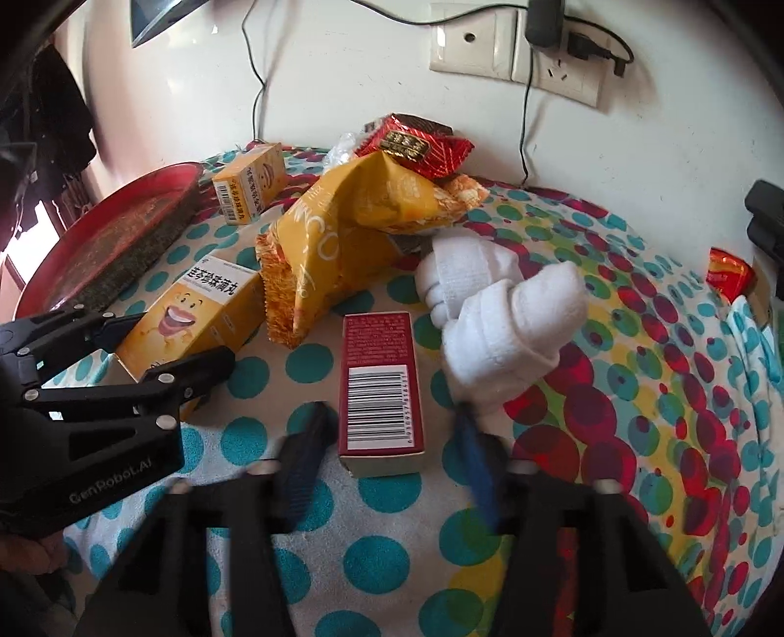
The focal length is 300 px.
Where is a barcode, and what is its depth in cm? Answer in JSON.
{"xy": [379, 394], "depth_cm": 10.3}
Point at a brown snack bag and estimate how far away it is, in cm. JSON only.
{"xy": [328, 248], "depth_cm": 12.2}
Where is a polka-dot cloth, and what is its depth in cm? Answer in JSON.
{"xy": [387, 553], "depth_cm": 9.1}
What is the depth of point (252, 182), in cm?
21.9
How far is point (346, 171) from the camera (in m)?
0.119
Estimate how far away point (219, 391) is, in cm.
13.5
